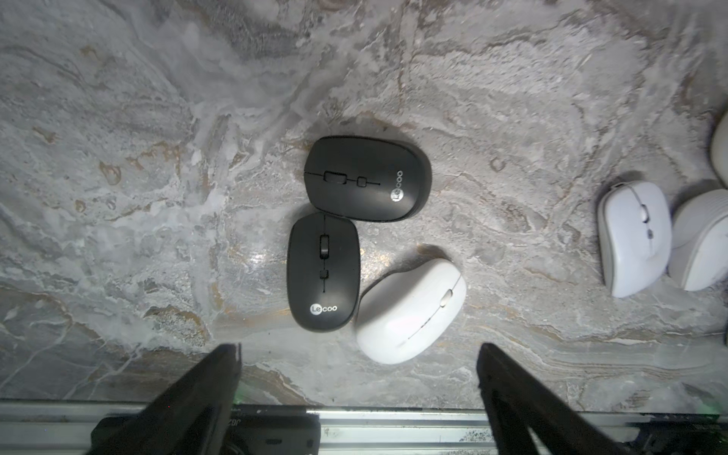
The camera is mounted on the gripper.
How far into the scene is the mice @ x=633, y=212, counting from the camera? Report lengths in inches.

8.7 inches

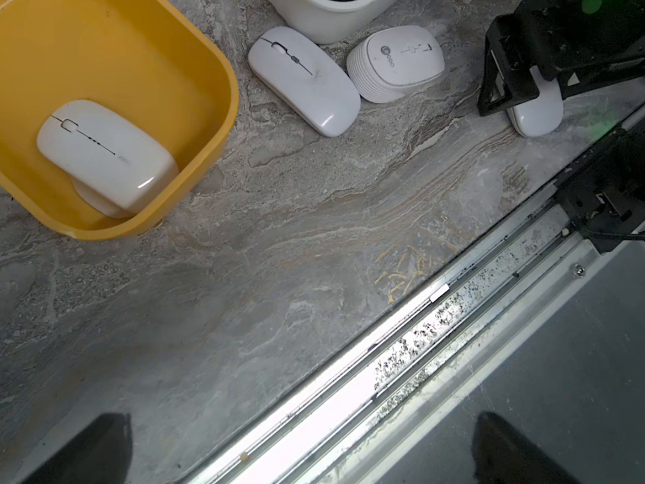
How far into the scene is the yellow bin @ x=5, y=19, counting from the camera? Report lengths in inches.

12.5 inches

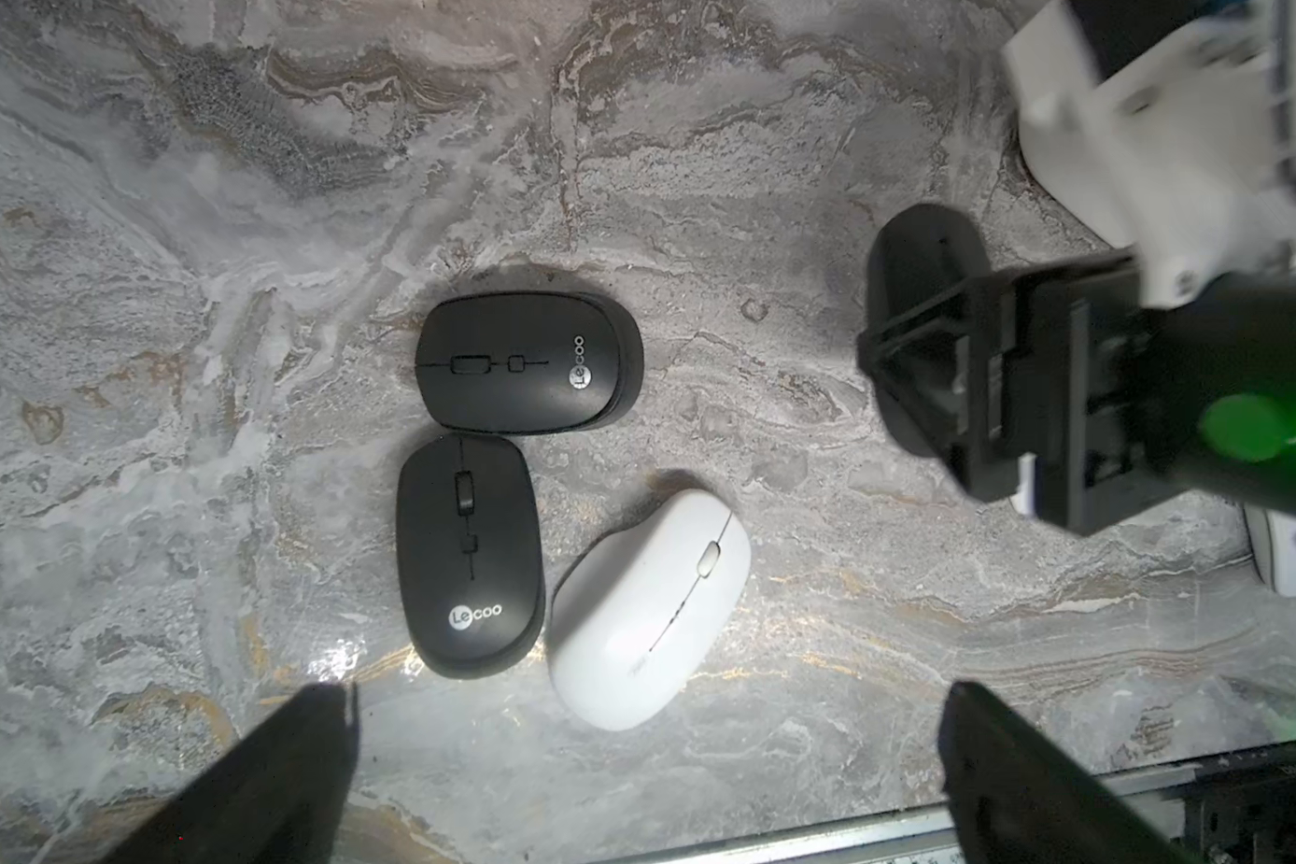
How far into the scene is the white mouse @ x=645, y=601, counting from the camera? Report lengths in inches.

10.6 inches

